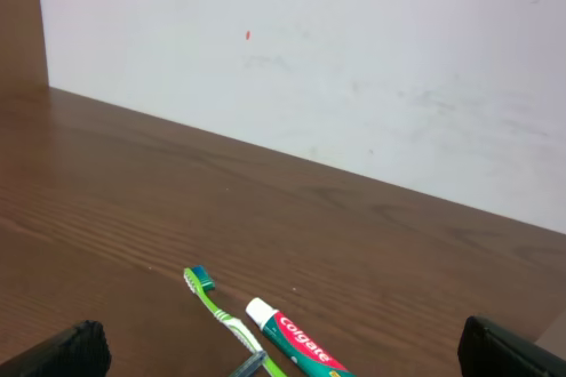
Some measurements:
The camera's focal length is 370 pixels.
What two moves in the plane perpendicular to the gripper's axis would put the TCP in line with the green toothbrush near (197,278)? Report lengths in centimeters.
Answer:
Go 6.9 cm to the left and 12.9 cm down.
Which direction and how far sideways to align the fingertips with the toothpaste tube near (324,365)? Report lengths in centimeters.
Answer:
Probably 3.6 cm to the right.
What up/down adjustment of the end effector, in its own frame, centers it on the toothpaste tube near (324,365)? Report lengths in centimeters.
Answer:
The up/down move of the end effector in its own frame that lines it up with the toothpaste tube near (324,365) is 15.0 cm down.
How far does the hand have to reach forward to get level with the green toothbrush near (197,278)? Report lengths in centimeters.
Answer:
I'd say 19.6 cm.
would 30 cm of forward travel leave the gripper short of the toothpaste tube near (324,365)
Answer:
no
